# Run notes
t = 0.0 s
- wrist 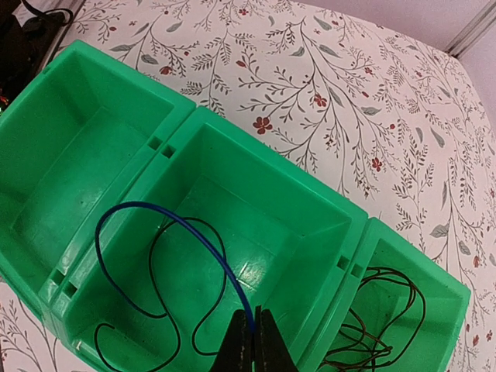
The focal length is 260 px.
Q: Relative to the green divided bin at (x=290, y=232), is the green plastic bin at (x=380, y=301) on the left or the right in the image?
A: Right.
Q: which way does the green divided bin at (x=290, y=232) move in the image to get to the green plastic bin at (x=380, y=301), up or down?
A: Down.
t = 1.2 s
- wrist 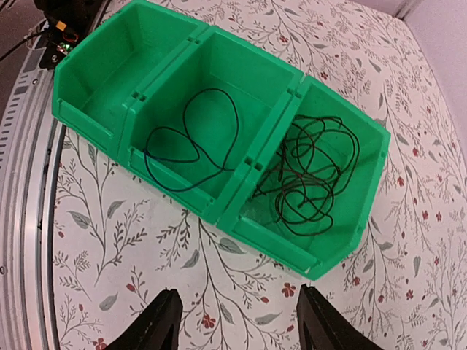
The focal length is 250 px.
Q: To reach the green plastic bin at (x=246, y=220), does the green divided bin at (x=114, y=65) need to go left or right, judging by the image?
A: Right.
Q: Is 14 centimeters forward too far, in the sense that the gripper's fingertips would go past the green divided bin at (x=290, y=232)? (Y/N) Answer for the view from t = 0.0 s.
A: Y.
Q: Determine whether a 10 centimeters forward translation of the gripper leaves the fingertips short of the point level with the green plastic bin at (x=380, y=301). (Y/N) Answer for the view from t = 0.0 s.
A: N.
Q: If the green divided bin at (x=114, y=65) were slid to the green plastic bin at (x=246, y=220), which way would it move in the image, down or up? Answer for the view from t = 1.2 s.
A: Down.
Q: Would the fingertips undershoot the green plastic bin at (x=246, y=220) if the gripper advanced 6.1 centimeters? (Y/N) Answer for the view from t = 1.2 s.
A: Y.
